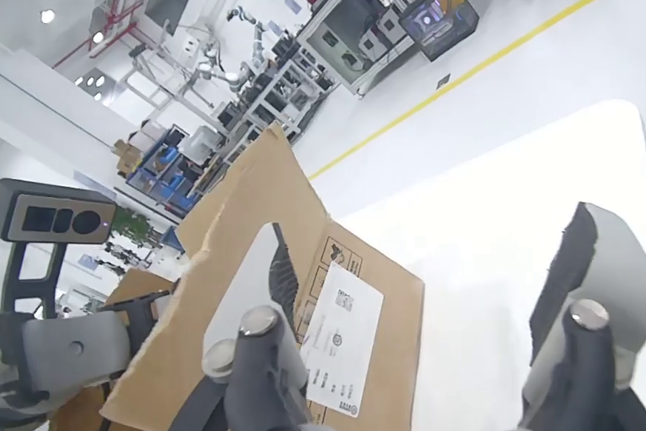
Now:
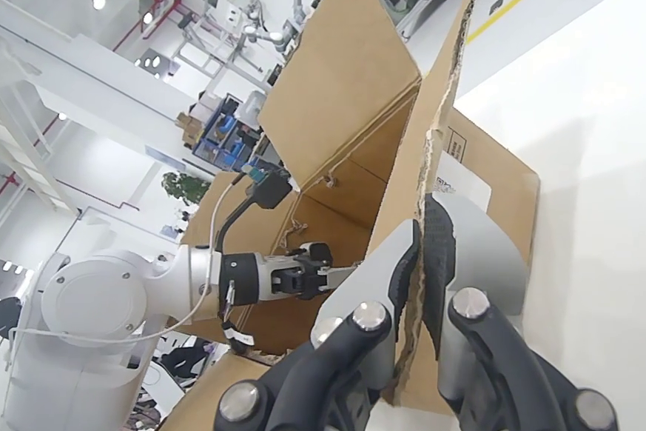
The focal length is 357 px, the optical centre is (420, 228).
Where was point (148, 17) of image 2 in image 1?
[98, 36]
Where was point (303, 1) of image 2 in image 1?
[263, 45]
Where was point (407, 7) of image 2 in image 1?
[363, 68]
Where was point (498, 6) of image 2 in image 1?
[444, 82]
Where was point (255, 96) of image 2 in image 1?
[203, 131]
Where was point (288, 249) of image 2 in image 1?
hidden
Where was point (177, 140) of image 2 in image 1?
[111, 167]
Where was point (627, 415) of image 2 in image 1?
out of view
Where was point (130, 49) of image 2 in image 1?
[74, 67]
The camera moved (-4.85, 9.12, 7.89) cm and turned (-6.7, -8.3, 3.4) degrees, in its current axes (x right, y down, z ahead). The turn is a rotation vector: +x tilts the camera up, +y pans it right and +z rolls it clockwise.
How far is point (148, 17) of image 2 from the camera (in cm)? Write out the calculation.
Match in image 1: (98, 36)
Lens distortion: too large to triangulate
Depth by eye ≈ 635.3 cm
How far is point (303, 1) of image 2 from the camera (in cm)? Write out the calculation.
Match in image 1: (263, 45)
Lens distortion: too large to triangulate
Depth by eye ≈ 533.6 cm
